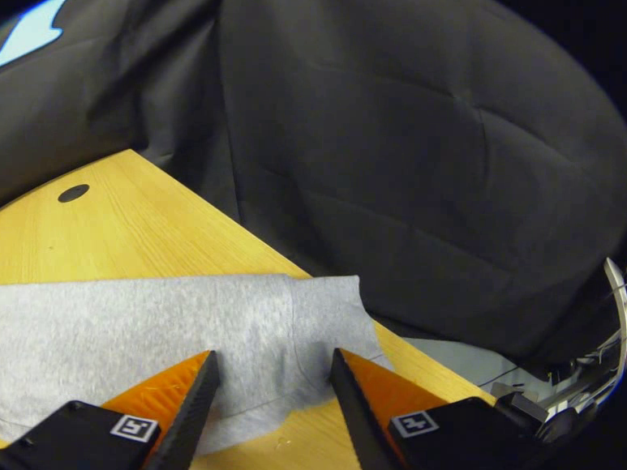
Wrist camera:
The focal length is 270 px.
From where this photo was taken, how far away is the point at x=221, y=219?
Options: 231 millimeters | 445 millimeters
231 millimeters

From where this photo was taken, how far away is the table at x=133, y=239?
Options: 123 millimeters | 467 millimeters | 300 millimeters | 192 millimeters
192 millimeters

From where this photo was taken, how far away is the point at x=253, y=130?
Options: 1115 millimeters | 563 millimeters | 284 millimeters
563 millimeters

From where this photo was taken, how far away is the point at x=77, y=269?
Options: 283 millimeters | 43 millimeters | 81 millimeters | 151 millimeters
151 millimeters

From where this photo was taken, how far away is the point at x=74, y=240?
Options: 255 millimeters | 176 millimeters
176 millimeters

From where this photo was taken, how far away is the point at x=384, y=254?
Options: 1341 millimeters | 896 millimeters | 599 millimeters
599 millimeters

